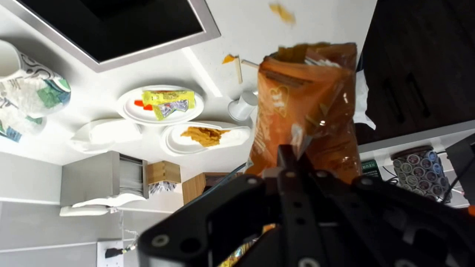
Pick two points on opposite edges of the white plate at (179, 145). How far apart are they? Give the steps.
Physical size ~ 20.7 cm
Edges: (160, 143), (248, 127)
Apparent size = sqrt((248 - 160)**2 + (143 - 127)**2) = 89 px
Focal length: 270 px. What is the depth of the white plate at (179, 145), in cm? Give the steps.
Distance = focal length * physical size / apparent size = 270 * 20.7 / 89 = 62.8 cm
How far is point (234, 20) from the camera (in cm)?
33.2
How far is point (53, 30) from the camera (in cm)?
30.3
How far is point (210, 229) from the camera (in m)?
0.096
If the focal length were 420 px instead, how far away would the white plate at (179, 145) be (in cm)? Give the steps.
Distance = focal length * physical size / apparent size = 420 * 20.7 / 89 = 97.7 cm
